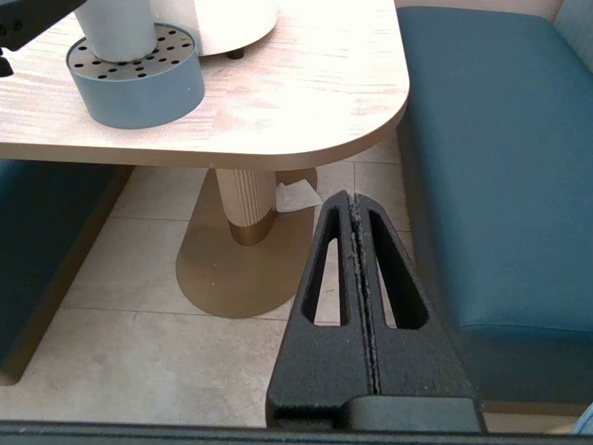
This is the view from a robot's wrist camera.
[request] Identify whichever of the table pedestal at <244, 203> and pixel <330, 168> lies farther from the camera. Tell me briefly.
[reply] Of the table pedestal at <244, 203> and pixel <330, 168>, the one sitting further away is pixel <330, 168>.
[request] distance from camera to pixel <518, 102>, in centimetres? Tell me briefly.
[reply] The camera is separated from pixel <518, 102> by 88.2 cm.
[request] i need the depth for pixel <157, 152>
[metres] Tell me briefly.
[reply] In this image, the depth of pixel <157, 152> is roughly 0.375 m.
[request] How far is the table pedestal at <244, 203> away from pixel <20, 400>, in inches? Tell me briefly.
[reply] The 3D distance between the table pedestal at <244, 203> and pixel <20, 400> comes to 26.6 in.
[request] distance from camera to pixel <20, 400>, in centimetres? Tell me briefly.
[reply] The depth of pixel <20, 400> is 91.9 cm.
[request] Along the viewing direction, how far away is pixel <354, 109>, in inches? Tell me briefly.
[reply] The distance from the camera to pixel <354, 109> is 15.7 in.
